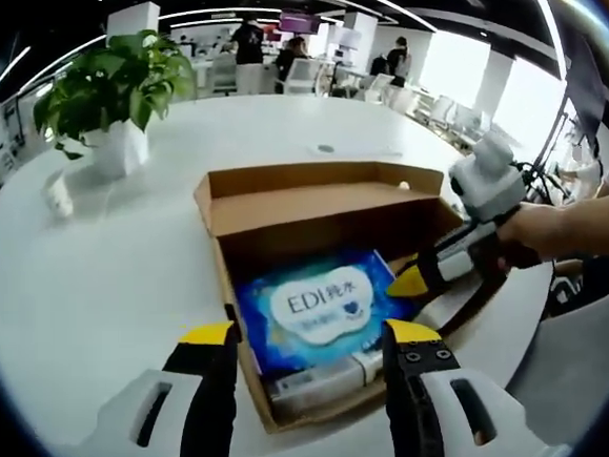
How far from the camera would you say the blue wipes pack at x=320, y=306 is? Use mm. Roughly is fine. Spell it out.
two hundred ten millimetres
Am I right that the point at x=336, y=385 is closer to the camera than the open shoe box at x=315, y=211, or not? Write 1 for yes and 0 for no.
1
How far from the blue wipes pack at x=320, y=306 is the open shoe box at x=315, y=211? Use mm. Roughly is fine. Spell it out.
ninety-five millimetres
Between the point at x=142, y=181 and the point at x=291, y=293, what's closest to the camera?
the point at x=291, y=293
what is distance between the point at x=336, y=385 and the point at x=189, y=185
Use mm. Roughly is fine. Spell it out.
three hundred sixty-nine millimetres
At what distance from the camera does the point at x=407, y=379 appear? Use mm. Roughly is fine. Spell it out.
fifty-nine millimetres
Depth of the point at x=286, y=293 from the viewer? Use mm. Roughly is fine. Spell it out.
two hundred fifteen millimetres
Of the point at x=463, y=130 and the point at x=189, y=185, which has the smaller depth?
the point at x=189, y=185
